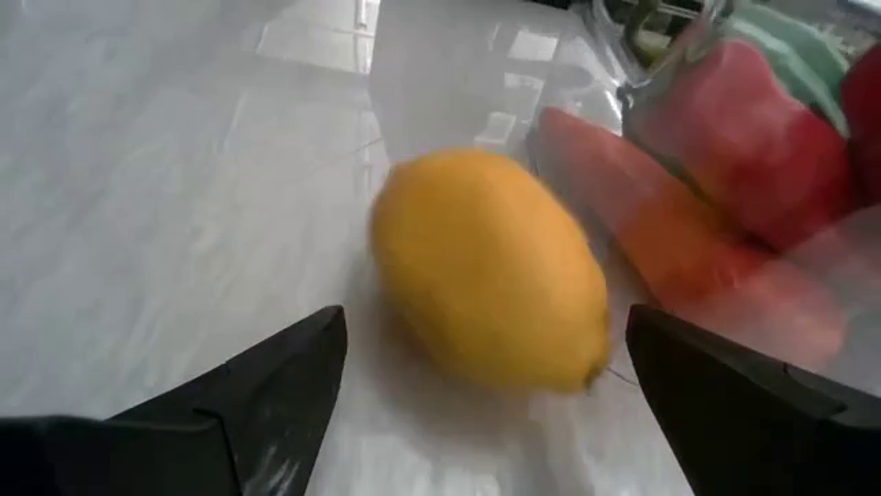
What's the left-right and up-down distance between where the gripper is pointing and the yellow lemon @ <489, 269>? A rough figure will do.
1 millimetre to the right, 13 millimetres up.
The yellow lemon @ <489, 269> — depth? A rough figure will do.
109 millimetres.
